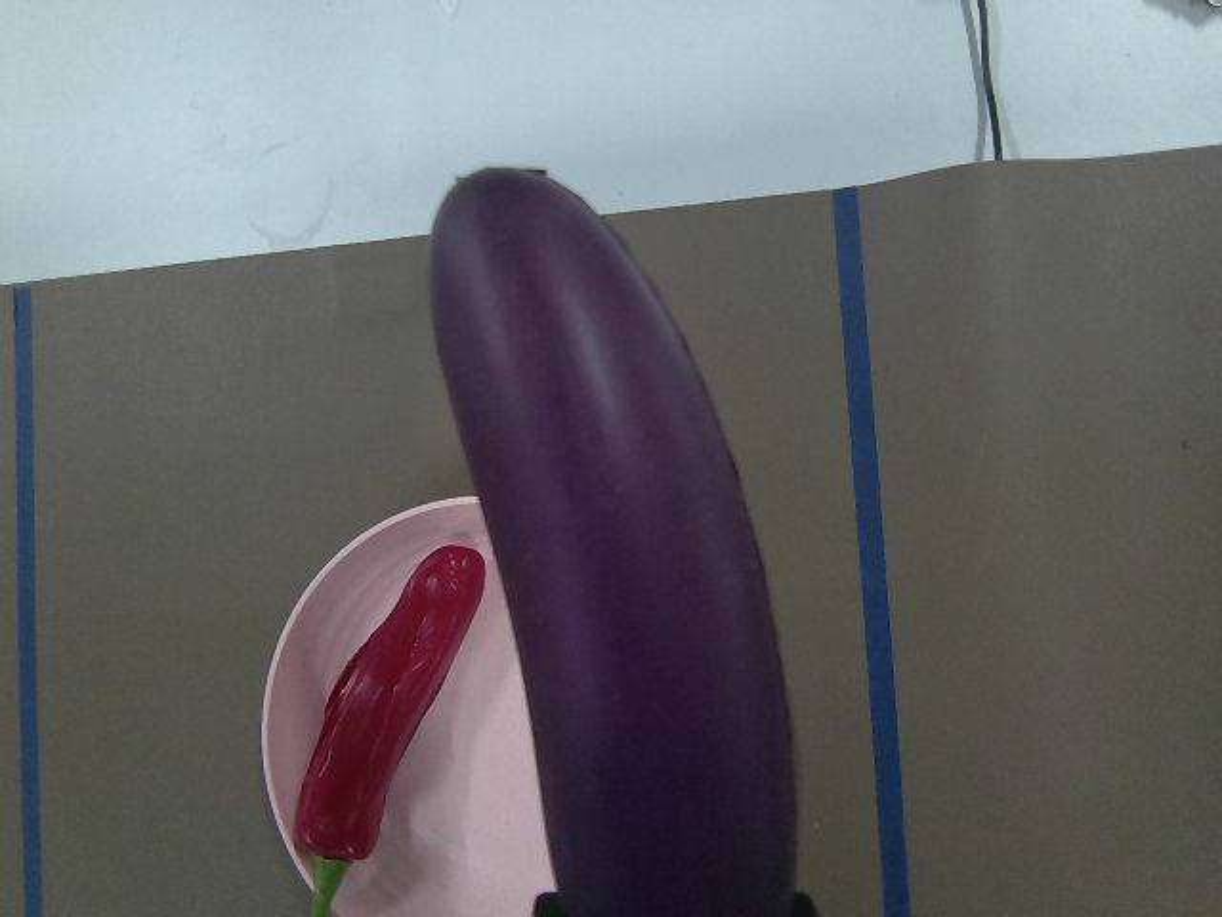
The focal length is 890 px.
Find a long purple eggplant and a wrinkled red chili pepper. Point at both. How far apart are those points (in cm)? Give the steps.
Long purple eggplant: pixel (604, 472), depth ≈ 9.6 cm
Wrinkled red chili pepper: pixel (384, 692), depth ≈ 36.5 cm
Offset in the image plane ≈ 13.2 cm
Depth offset = 36.5 - 9.6 = 26.9 cm
Straight-line distance = √(offset in the image plane² + depth offset²) = √(13.2² + 26.9²) = 30.0 cm
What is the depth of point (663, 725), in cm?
9.5
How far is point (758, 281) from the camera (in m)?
0.378
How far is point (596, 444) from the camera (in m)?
0.096
